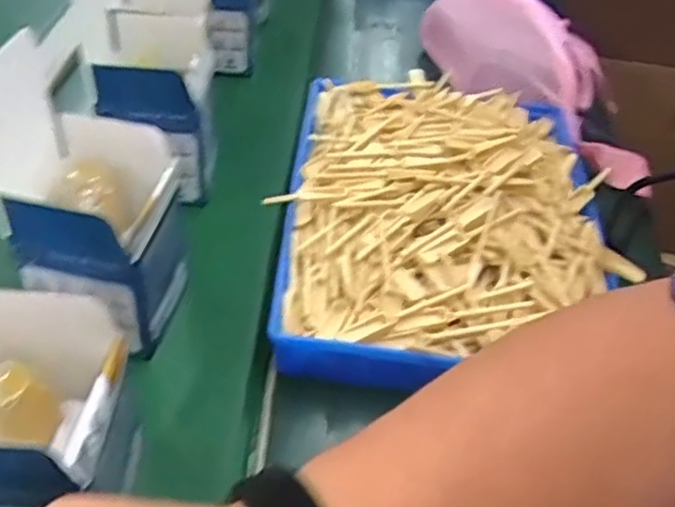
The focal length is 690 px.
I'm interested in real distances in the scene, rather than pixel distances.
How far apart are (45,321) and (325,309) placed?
177 millimetres

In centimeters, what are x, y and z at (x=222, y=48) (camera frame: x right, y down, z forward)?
(-11.9, -21.0, 71.4)

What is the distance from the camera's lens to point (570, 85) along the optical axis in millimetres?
673

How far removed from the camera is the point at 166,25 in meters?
0.548

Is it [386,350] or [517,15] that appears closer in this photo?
[386,350]

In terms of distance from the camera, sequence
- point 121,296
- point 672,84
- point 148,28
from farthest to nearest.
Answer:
1. point 672,84
2. point 148,28
3. point 121,296

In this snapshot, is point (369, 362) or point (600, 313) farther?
point (369, 362)

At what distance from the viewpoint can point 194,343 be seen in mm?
519

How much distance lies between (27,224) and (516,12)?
0.557 metres

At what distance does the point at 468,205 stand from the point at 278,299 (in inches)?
6.31

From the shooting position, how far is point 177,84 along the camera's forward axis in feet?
1.622

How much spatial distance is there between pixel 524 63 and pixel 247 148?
0.328 metres

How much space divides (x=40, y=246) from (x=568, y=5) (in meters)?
0.842

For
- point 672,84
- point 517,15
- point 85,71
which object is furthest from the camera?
point 672,84

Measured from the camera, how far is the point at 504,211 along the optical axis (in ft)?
1.697

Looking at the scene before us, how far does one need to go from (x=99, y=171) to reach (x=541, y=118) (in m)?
0.398

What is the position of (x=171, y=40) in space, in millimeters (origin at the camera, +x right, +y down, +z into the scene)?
(-133, -169, 554)

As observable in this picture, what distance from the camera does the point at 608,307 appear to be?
306 mm

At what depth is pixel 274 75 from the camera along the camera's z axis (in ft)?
2.880

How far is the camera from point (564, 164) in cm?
56.6

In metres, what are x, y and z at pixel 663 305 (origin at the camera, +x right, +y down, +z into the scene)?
(0.134, 0.022, 0.292)

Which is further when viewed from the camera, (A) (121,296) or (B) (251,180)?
(B) (251,180)

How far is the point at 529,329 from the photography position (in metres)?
0.302
